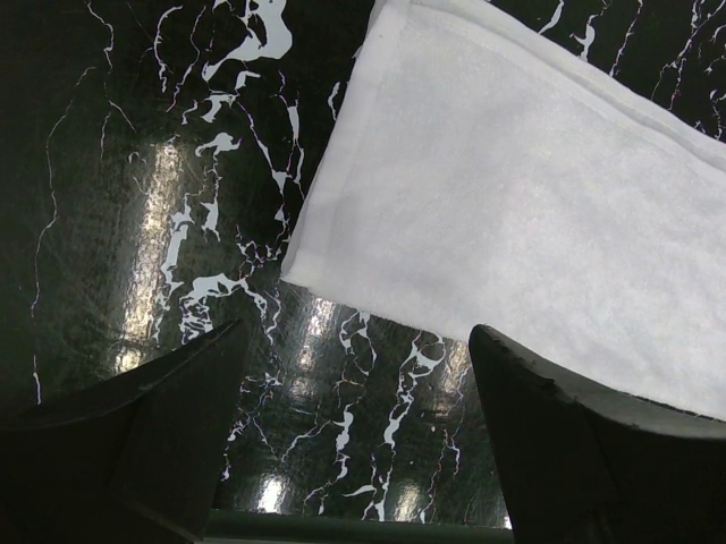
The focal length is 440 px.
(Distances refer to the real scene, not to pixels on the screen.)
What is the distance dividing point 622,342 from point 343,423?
0.205 meters

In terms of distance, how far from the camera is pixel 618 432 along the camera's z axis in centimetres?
6.3

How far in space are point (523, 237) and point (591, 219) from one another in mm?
50

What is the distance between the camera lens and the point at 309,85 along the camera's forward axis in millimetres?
231

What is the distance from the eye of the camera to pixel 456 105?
0.802 ft

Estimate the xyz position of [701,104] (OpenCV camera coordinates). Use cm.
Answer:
(22.2, -11.3, 28.9)

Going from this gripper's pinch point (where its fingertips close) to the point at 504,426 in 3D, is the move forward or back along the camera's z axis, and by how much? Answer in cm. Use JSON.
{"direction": "back", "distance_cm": 3.4}

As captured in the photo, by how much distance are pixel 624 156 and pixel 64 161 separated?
0.320m

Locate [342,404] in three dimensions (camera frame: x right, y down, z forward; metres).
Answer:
(-0.015, 0.083, 0.289)

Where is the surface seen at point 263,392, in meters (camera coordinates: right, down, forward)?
(-0.063, 0.072, 0.274)

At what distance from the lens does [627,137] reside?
0.276 metres

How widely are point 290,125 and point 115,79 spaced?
3.37 inches

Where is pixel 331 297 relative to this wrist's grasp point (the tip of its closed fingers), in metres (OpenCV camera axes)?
(-0.016, -0.007, 0.097)

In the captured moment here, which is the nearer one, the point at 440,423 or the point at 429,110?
the point at 429,110

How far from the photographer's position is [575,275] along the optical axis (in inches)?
11.51

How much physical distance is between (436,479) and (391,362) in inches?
4.21

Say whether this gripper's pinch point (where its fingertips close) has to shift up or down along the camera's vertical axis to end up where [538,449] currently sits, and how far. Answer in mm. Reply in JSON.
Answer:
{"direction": "down", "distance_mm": 17}

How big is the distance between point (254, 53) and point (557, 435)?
0.716 feet

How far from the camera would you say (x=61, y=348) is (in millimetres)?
239

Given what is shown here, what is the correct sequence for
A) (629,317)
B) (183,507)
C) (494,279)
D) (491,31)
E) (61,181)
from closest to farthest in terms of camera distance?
(183,507) < (61,181) < (491,31) < (494,279) < (629,317)

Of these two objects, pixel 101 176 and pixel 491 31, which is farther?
pixel 491 31

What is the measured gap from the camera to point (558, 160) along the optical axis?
267 millimetres

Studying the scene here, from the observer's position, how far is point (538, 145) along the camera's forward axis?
0.262m

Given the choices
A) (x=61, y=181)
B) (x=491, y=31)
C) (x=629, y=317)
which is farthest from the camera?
(x=629, y=317)

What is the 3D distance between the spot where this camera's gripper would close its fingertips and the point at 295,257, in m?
0.095

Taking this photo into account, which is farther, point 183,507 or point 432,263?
point 432,263

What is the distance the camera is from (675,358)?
0.332 meters
